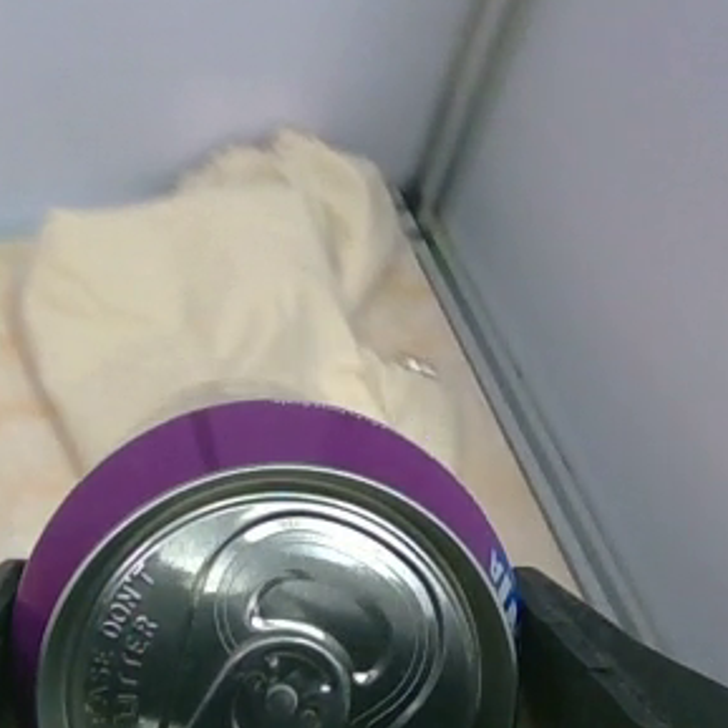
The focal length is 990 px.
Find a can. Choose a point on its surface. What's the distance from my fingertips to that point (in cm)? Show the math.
Where the fingertips would meet: at (279, 583), depth ≈ 14.9 cm
Can: at (268, 598), depth ≈ 10.9 cm
Ahead = object depth - fingertip depth = 10.9 - 14.9 = -4.0 cm
Right of the fingertips ≈ 0.0 cm
Down from the fingertips ≈ -0.4 cm
Distance = √(ahead² + right² + down²) = √((-4.0)² + 0.0² + (-0.4)²) = 4.0 cm
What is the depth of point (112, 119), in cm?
62.7
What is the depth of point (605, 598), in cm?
58.7
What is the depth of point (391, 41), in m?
0.65
